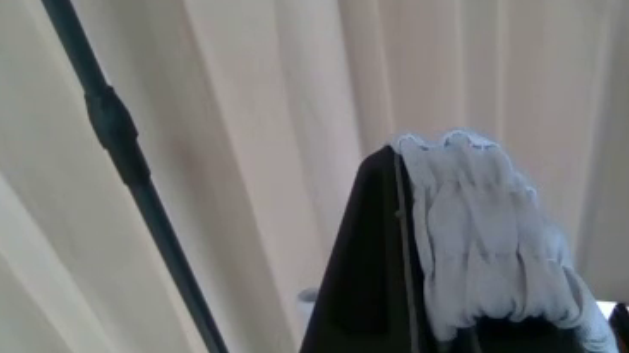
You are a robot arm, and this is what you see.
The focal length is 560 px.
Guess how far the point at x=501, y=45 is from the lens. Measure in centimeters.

62.1 cm

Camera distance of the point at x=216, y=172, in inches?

26.2 in

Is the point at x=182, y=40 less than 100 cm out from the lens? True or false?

true

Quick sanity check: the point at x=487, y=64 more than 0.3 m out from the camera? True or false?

true

